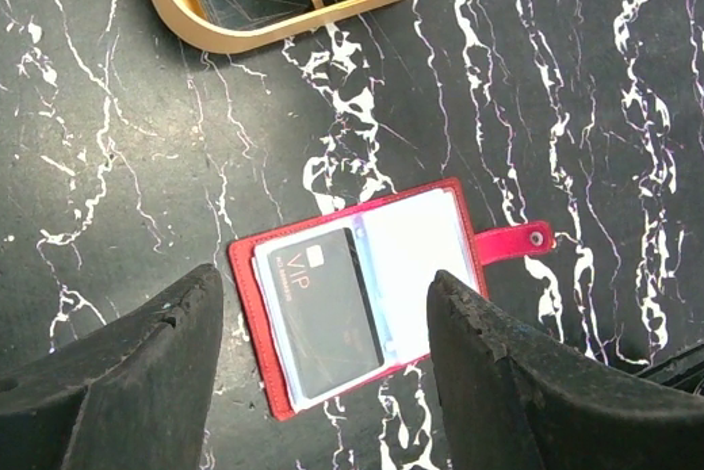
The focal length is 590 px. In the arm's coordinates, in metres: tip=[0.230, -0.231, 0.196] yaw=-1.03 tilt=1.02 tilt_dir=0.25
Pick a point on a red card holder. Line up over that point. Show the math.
Red card holder: at (364, 293)
Spot straight below the gripper: (181, 268)
Gap right in the image ≈ 0.104 m
Gap up in the image ≈ -0.015 m
Image right, in the arm's axes = (cos(yaw), sin(yaw)) = (cos(-1.03), sin(-1.03)) = (0.515, -0.857)
Image up, in the arm's axes = (-sin(yaw), cos(yaw)) = (0.857, 0.515)
Move = gap right * image right + gap up * image up = 0.104 * (0.515, -0.857) + (-0.015) * (0.857, 0.515) = (0.041, -0.097) m
Goal = tip + move = (0.230, -0.231) + (0.041, -0.097) = (0.271, -0.328) m
Length of the move = sqrt(0.041^2 + (-0.097)^2) = 0.105 m
Lined up already (within 0.02 m)? 0.105 >= 0.02, so no
